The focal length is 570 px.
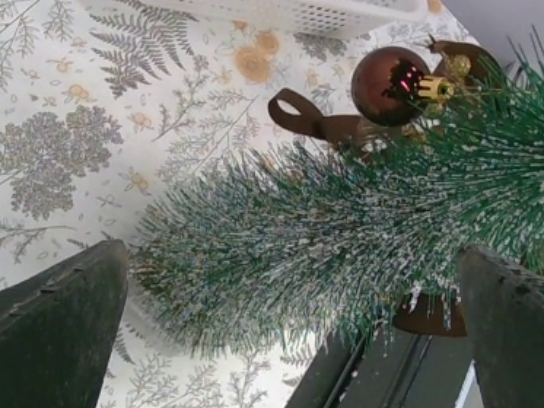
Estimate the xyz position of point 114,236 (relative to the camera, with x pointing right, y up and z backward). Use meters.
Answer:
(-0.131, -0.027, -0.483)

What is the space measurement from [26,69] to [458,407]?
535 millimetres

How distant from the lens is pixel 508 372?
113mm

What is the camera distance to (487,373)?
0.124 m

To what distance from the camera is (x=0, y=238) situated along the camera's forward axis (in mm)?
439

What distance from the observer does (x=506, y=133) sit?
17.9 cm

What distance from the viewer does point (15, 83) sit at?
485 millimetres

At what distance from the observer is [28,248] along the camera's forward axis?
1.465ft

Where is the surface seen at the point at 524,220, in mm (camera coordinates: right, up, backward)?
(83, -6, -185)

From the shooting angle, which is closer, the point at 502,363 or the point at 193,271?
the point at 502,363

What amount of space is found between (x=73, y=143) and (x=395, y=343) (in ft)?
1.208

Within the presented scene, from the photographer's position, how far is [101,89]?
1.712 ft

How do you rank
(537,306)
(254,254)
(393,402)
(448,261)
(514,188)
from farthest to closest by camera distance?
(393,402) → (254,254) → (448,261) → (514,188) → (537,306)

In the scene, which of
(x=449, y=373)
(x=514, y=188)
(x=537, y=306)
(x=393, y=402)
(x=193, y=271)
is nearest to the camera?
(x=537, y=306)

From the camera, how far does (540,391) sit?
98 mm

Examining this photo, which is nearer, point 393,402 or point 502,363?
point 502,363

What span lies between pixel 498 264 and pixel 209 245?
245 mm

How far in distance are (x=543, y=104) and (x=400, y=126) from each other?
94 millimetres

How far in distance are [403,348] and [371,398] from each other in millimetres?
67

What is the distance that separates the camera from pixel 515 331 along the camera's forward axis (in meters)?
0.109

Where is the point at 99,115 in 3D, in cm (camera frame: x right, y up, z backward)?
(-15.4, 7.9, -51.3)

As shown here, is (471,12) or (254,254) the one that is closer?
(254,254)
